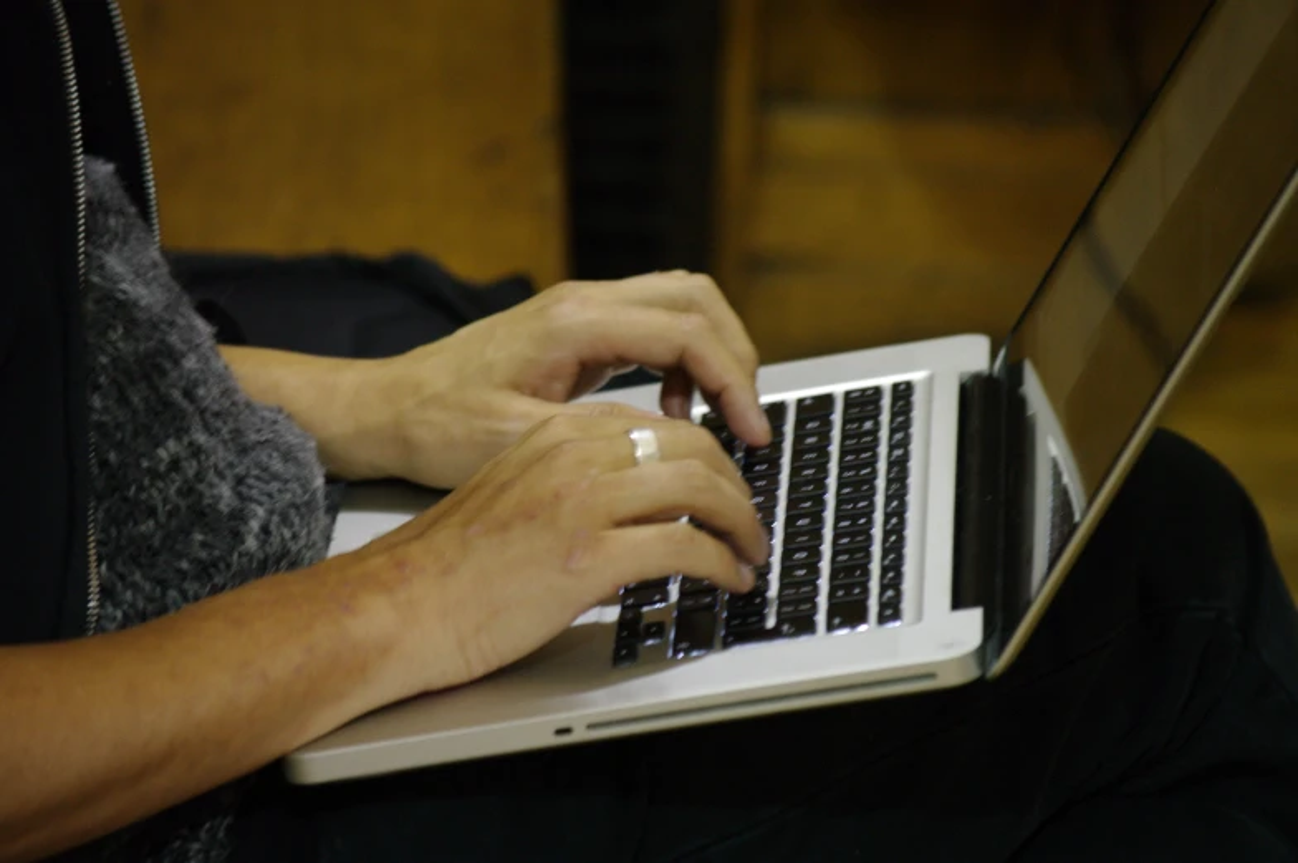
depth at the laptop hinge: 0.81 m.
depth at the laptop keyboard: 0.82 m.
